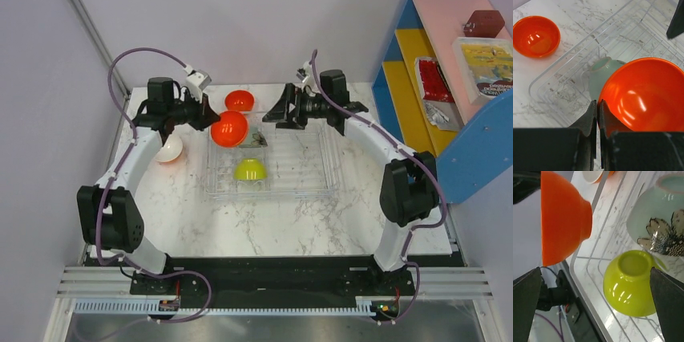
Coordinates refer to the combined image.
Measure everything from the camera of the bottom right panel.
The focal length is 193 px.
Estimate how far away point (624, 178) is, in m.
0.46
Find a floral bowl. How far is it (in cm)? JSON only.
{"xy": [677, 223], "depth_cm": 21.0}
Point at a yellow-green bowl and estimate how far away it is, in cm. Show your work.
Position in the image: (633, 282)
Endpoints: (624, 314), (640, 250)
Apparent size = √((640 - 624)² + (314 - 250)²) = 66 px
Physical size ≈ 9.8 cm
Depth = focal length × physical size / apparent size = 193 × 9.8 / 66 = 28.7 cm
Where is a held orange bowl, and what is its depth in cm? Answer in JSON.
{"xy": [564, 216], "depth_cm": 19.1}
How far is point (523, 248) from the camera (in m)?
0.86
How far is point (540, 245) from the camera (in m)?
0.89
